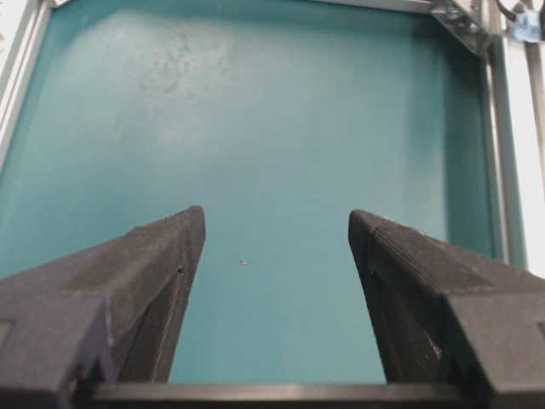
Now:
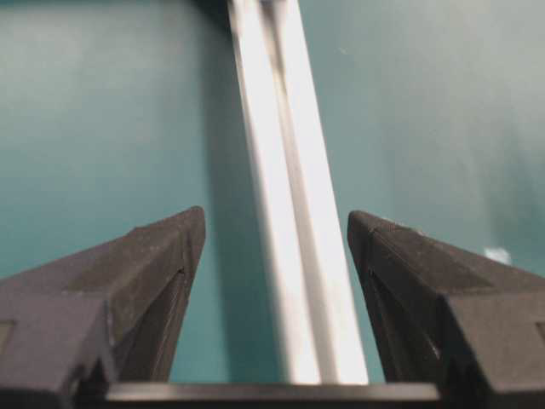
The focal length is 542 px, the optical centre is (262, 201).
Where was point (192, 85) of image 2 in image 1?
[441, 142]
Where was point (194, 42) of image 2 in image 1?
[445, 100]
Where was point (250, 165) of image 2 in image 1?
[500, 234]
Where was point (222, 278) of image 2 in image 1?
hidden
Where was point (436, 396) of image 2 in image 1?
on the gripper
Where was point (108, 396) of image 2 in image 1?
on the gripper
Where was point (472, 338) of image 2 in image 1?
on the gripper
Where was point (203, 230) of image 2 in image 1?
on the gripper
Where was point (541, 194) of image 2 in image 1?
out of view
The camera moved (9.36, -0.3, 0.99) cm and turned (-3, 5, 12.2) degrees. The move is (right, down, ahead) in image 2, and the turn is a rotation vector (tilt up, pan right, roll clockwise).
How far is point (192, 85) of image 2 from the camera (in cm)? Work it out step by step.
Same point in image 1: (441, 142)
Lens distortion: small
Corrected for the turn = (441, 142) rotated by (3, -5, -12.2) degrees = (372, 84)
Parallax in x = 372 - 192 = 180 px
Pixels from centre = 372 - 262 = 110 px
Depth = (focal length * move right - pixels from centre * move ahead) / parallax = (542 * 9.36 - 110 * 0.99) / 180 = (5073.12 - 108.9) / 180 = 4964.22 / 180 = 27.6 cm
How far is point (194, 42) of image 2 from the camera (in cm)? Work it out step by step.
Same point in image 1: (445, 100)
Lens distortion: small
Corrected for the turn = (445, 100) rotated by (3, -5, -12.2) degrees = (368, 42)
Parallax in x = 368 - 194 = 174 px
Pixels from centre = 368 - 262 = 106 px
Depth = (focal length * move right - pixels from centre * move ahead) / parallax = (542 * 9.36 - 106 * 0.99) / 174 = (5073.12 - 104.94) / 174 = 4968.18 / 174 = 28.6 cm
